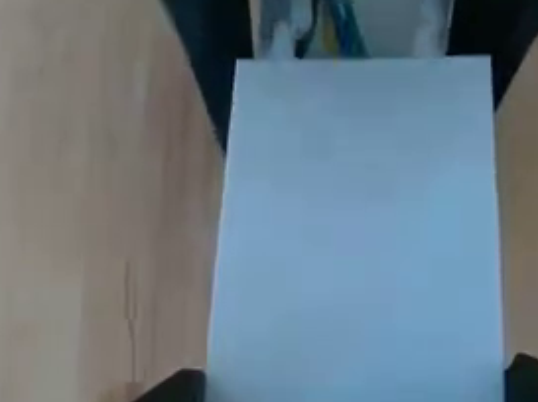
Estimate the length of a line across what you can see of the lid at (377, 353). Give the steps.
Real span: about 4.6 cm
Edge pixels: (209, 353), (503, 353)
Span in pixels = 503 - 209 = 294 px
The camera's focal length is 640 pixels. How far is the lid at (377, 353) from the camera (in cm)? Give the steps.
Depth = focal length * real span / span in pixels = 640 * 4.6 / 294 = 10.0 cm
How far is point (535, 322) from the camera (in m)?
0.165
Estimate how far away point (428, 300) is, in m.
0.103
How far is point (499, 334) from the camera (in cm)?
10.0
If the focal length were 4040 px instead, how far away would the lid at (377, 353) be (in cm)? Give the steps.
Depth = focal length * real span / span in pixels = 4040 * 4.6 / 294 = 63.2 cm
